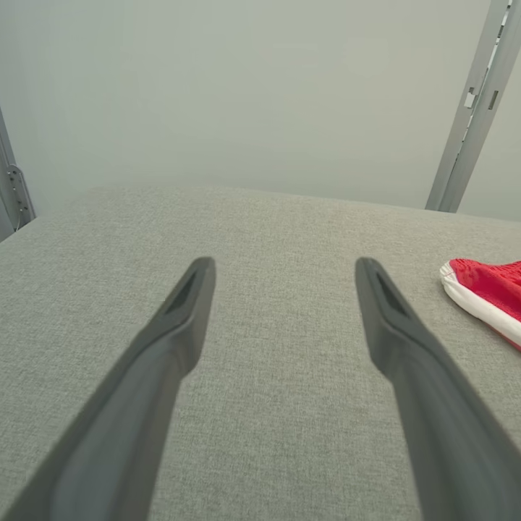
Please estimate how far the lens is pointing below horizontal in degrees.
37 degrees

